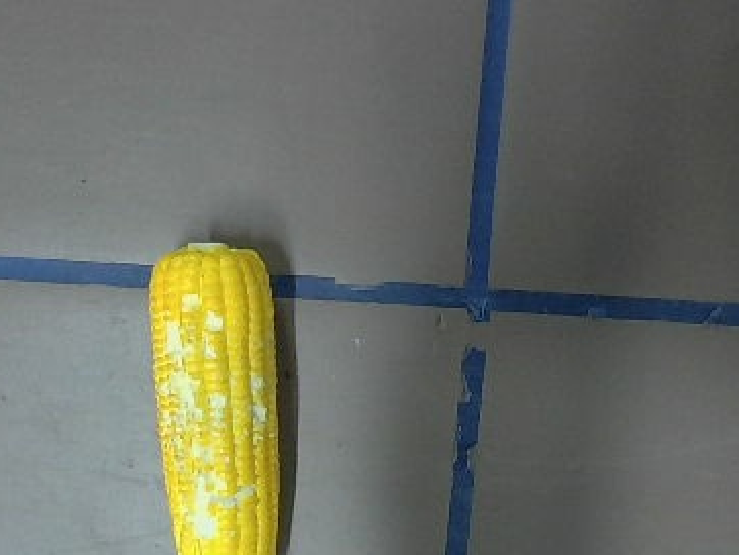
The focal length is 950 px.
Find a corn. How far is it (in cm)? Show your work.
Location: (209, 288)
Edge pixels: (163, 456), (275, 451)
Size in the image = √((275 - 163)² + (456 - 451)²) = 112 px
Actual size ≈ 4.6 cm
Depth = focal length · actual size / size in the image = 950 · 4.6 / 112 = 39.0 cm
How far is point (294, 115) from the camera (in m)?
0.40
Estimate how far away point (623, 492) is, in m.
0.43
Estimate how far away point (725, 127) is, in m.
0.40
